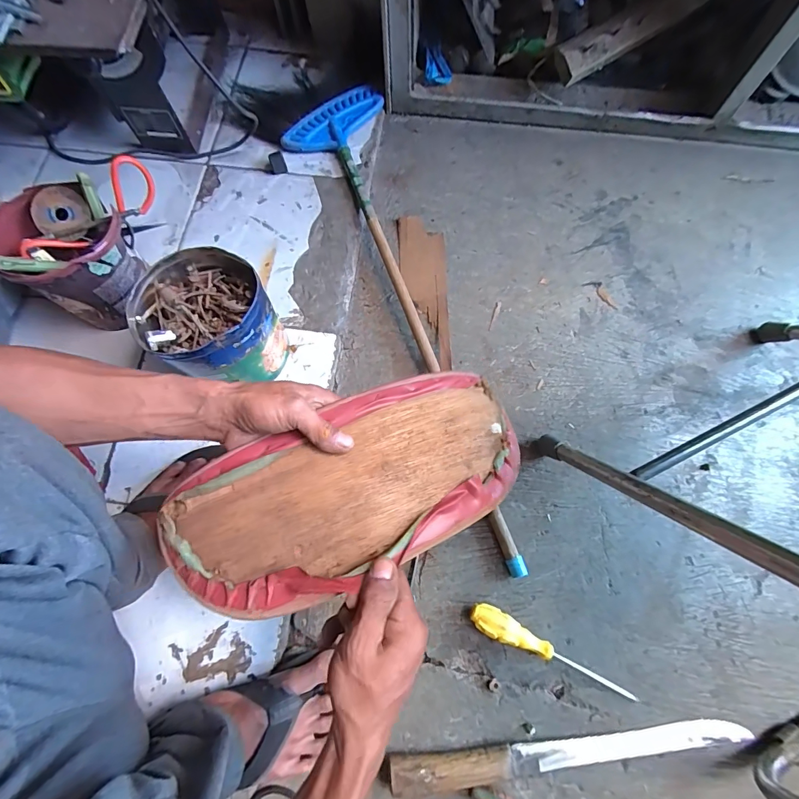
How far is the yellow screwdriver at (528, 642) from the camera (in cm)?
49.8
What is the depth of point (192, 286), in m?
0.482
